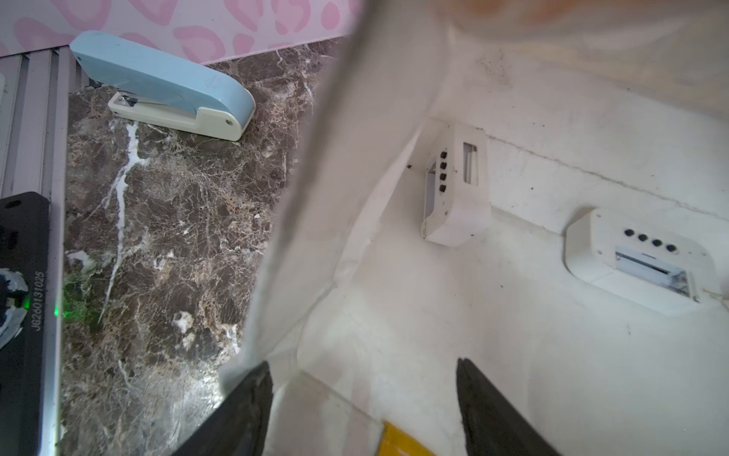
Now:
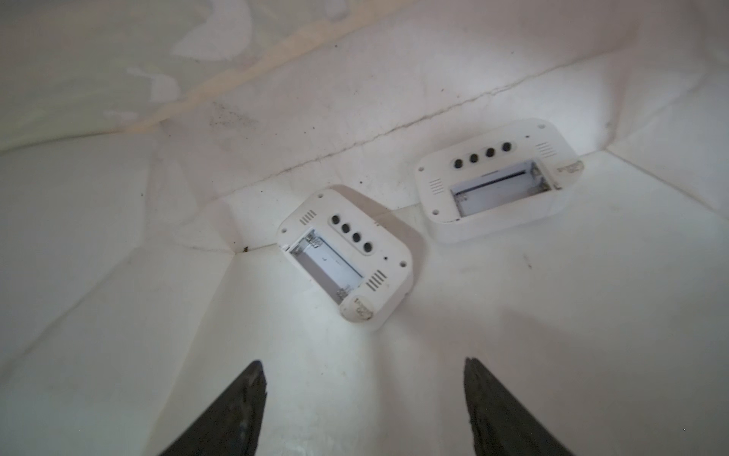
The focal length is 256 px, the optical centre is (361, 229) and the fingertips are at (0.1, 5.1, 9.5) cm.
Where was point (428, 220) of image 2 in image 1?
[581, 252]
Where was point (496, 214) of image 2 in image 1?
[640, 285]
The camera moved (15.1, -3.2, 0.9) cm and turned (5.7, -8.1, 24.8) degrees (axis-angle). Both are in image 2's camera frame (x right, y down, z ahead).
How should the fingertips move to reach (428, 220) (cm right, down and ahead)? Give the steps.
Same point in image 1: (581, 252)
Lens distortion: small
Corrected for the turn = (581, 252) rotated by (-5.7, 8.1, -24.8) degrees = (644, 165)
Shift in x = 644 - 428 = 216 px
Pixels from centre = 644 - 361 = 283 px
Depth = (focal length * move right - pixels from centre * move ahead) / shift = (256 * 15.1 - 283 * 0.9) / 216 = (3865.6 - 254.7) / 216 = 3610.9 / 216 = 16.7 cm
Right of the camera = (x - centre x) * depth / focal length = (428 - 361) * 16.7 / 256 = 4.4 cm
Down from the camera = (y - centre y) * depth / focal length = (220 - 229) * 16.7 / 256 = -0.6 cm
Offset = (right, down, depth) - fingertips = (4.4, -0.6, 16.7) - (0.1, 5.1, 9.5) = (4.3, -5.7, 7.2) cm
Between the fingers? no
